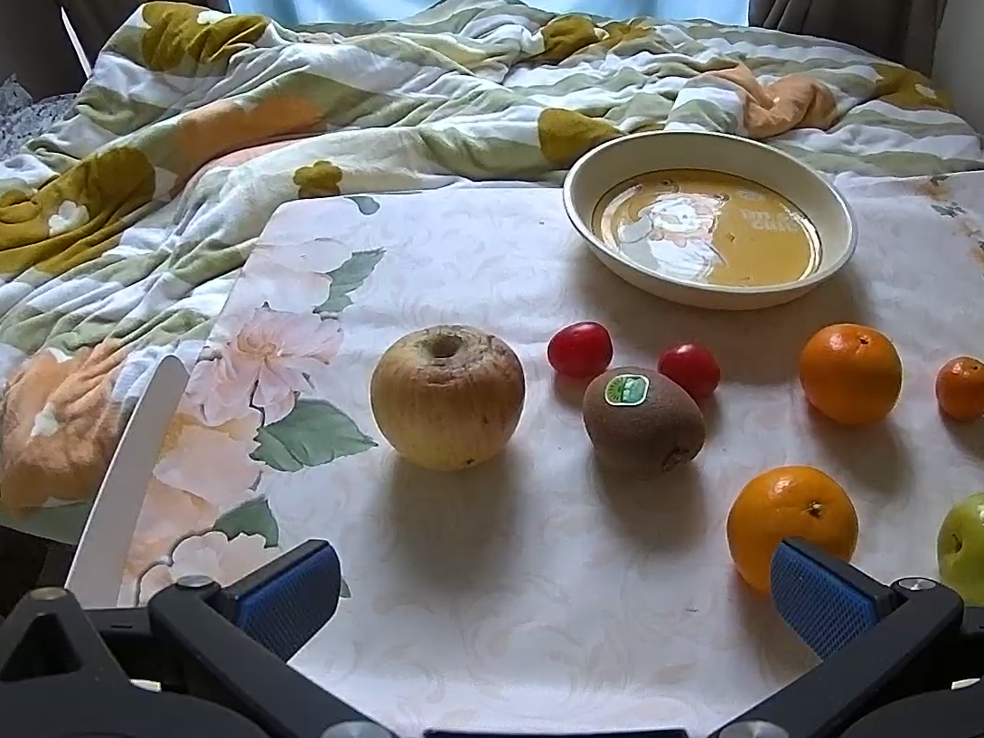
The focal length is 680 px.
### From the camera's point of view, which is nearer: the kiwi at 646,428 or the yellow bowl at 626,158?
The kiwi.

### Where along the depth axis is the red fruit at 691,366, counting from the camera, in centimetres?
Roughly 34.1 cm.

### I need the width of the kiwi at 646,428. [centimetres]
Roughly 5.0 cm.

